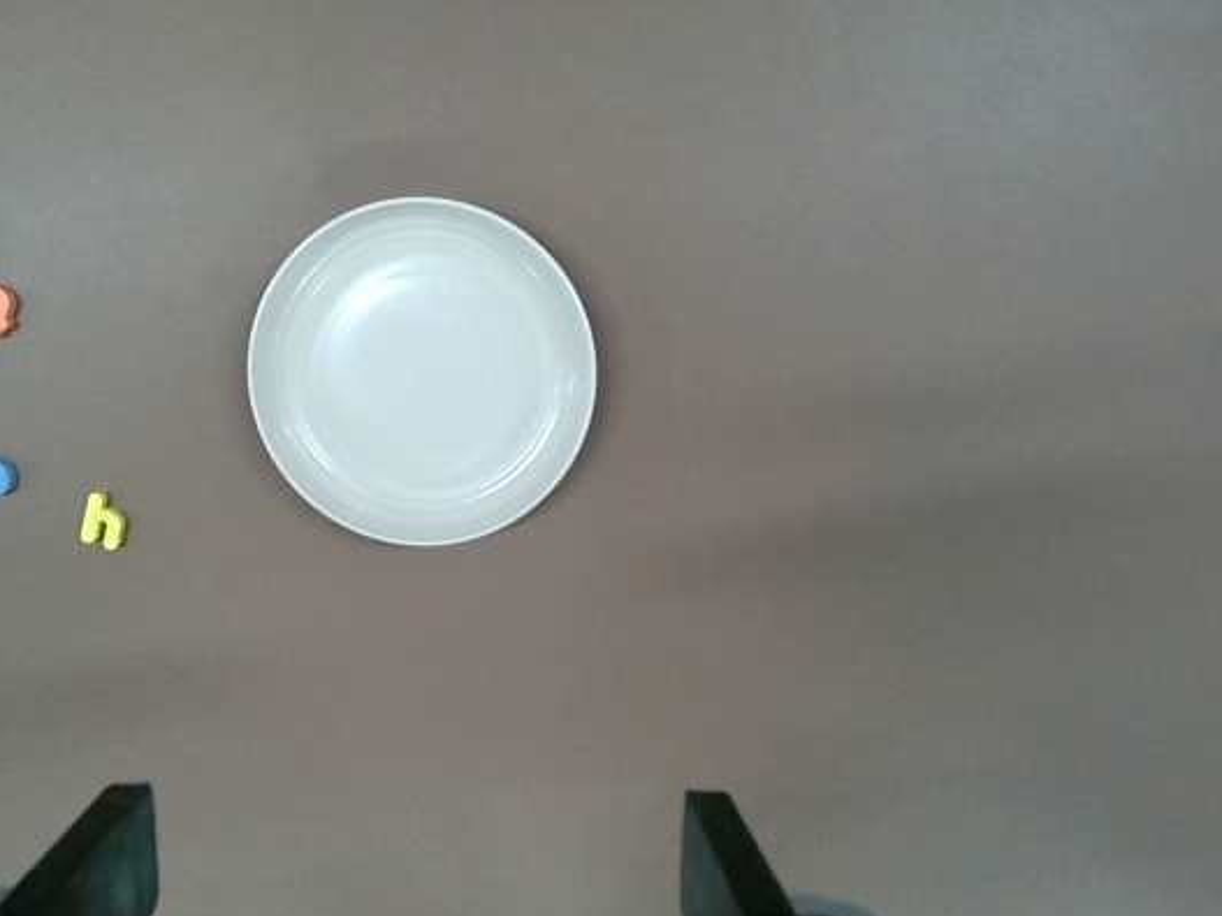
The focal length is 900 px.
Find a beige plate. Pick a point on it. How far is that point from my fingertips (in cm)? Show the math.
Where the fingertips would meet: at (426, 810), depth ≈ 16.4 cm
Beige plate: at (420, 374), depth ≈ 52.9 cm
Forward = object depth - fingertip depth = 52.9 - 16.4 = 36.5 cm
Right of the fingertips ≈ -2.7 cm
Down from the fingertips ≈ -12.4 cm
Straight-line distance = sqrt(forward^2 + right^2 + down^2) = sqrt(36.5^2 + (-2.7)^2 + (-12.4)^2) = 38.6 cm
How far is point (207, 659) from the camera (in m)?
0.581
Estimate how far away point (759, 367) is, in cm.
52.7
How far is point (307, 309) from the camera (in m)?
0.515
